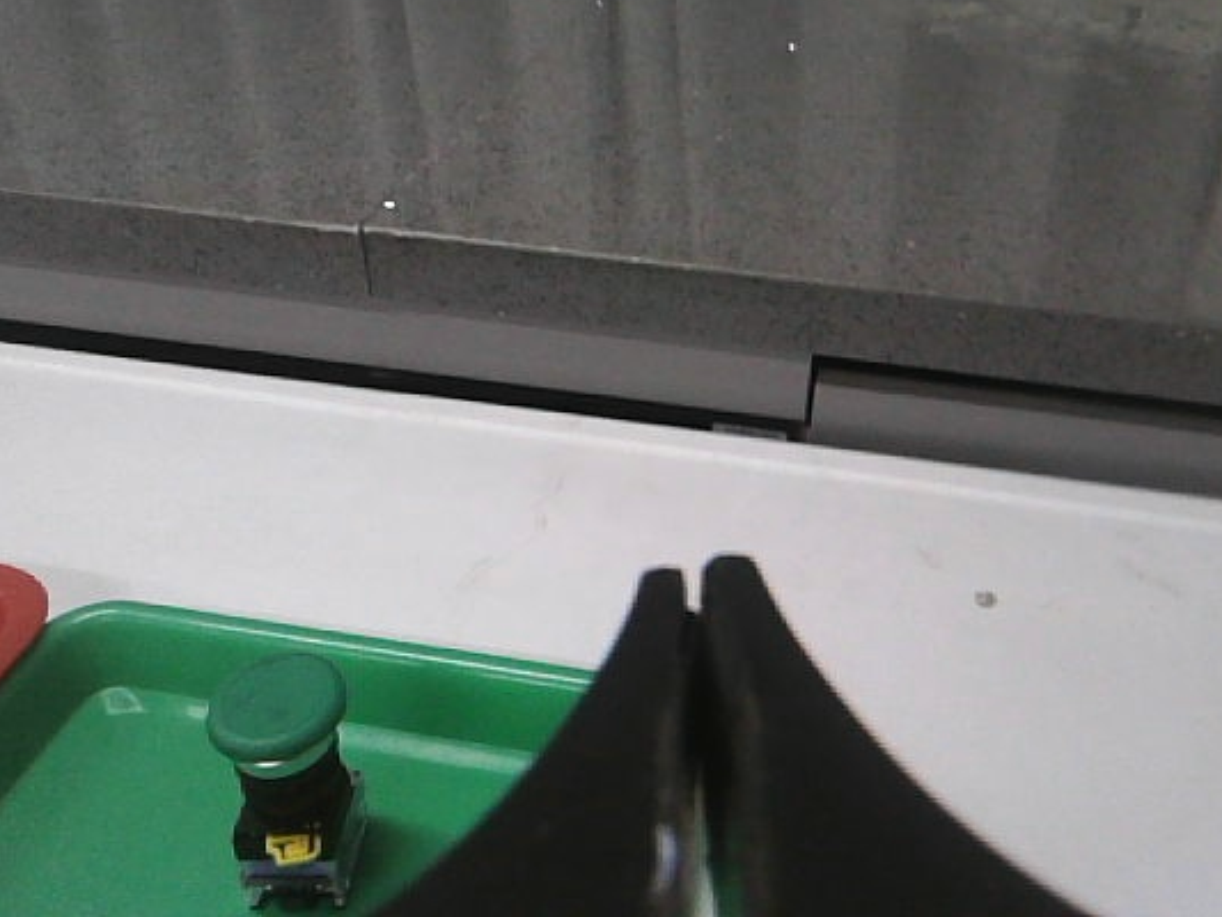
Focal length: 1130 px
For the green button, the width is 38 mm.
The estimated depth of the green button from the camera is 328 mm.
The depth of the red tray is 423 mm.
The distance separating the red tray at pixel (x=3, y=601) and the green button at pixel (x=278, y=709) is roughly 166 mm.
